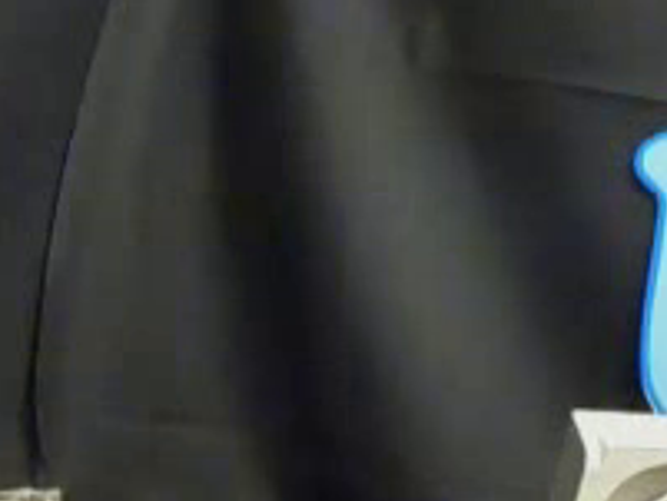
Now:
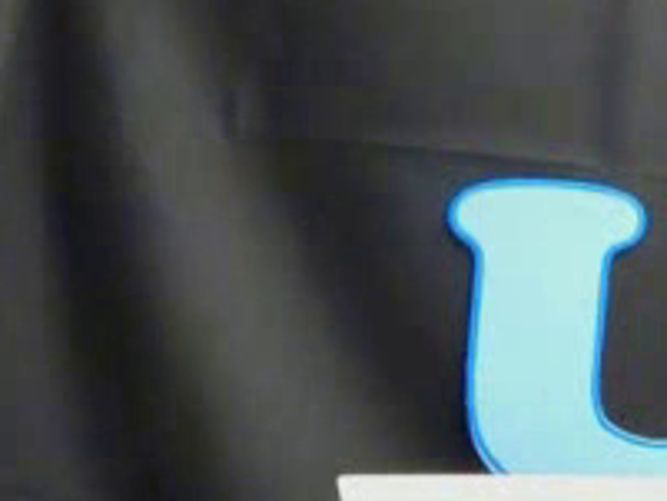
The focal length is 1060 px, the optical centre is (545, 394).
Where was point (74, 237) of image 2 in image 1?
[243, 162]
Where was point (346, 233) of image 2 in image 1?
[527, 173]
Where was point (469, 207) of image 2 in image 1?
[655, 154]
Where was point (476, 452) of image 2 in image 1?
[649, 400]
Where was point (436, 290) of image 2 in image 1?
[616, 235]
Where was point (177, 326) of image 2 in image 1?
[348, 258]
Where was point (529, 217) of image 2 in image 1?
out of view
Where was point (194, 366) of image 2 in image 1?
[362, 299]
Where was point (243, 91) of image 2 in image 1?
[429, 25]
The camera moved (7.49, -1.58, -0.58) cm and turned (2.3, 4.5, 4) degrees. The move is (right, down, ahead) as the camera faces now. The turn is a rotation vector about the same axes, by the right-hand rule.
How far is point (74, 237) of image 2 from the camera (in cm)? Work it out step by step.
Same point in image 1: (243, 162)
Lens distortion: too large to triangulate
Depth ≈ 90.1 cm
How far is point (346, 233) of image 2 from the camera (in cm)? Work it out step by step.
Same point in image 1: (527, 173)
Lens distortion: too large to triangulate
Depth ≈ 89.4 cm
